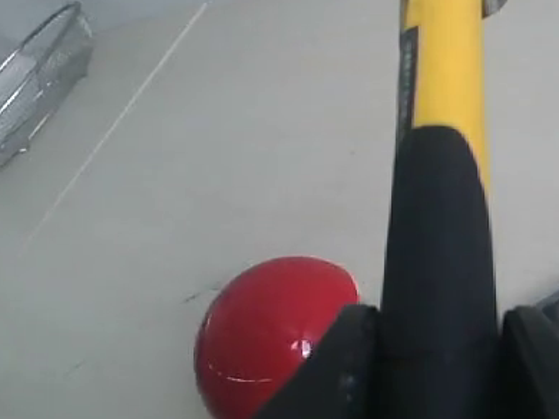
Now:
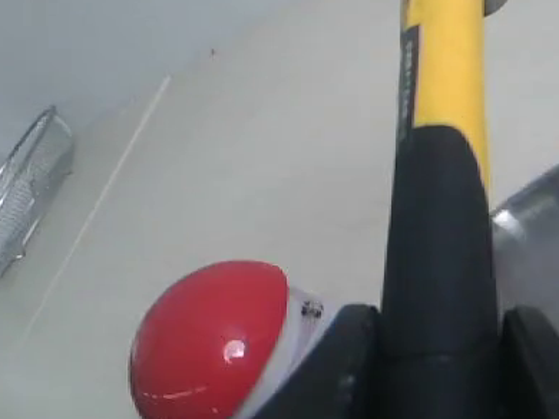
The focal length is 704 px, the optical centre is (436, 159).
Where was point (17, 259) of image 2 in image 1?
[21, 152]
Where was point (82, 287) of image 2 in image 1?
[97, 205]
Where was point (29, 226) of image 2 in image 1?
[36, 120]
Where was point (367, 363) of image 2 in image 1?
on the gripper
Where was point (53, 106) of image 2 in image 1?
[78, 3]
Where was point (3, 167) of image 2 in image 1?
[14, 53]
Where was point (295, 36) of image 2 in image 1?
[355, 6]
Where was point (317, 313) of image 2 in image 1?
hidden
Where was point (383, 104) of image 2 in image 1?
hidden
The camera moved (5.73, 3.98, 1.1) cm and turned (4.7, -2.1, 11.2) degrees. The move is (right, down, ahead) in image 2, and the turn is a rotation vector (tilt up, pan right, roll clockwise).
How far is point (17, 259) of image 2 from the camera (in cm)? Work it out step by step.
Match in image 1: (21, 152)
Lens distortion: too large to triangulate
Estimated depth ≈ 98.2 cm
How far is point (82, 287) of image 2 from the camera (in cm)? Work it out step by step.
Match in image 1: (97, 205)
Lens distortion: small
Corrected for the turn = (97, 205) rotated by (-4.7, 2.1, -11.2) degrees = (145, 324)
Shift in x = 145 − 82 = 63 px
Pixels from centre = 145 − 436 = -291 px
Depth = (focal length × move right − pixels from centre × move ahead) ÷ shift = (704 × 5.73 − (-291) × 1.1) ÷ 63 = (4033.92 − (-320.1)) ÷ 63 = 4354.02 ÷ 63 = 69.1 cm
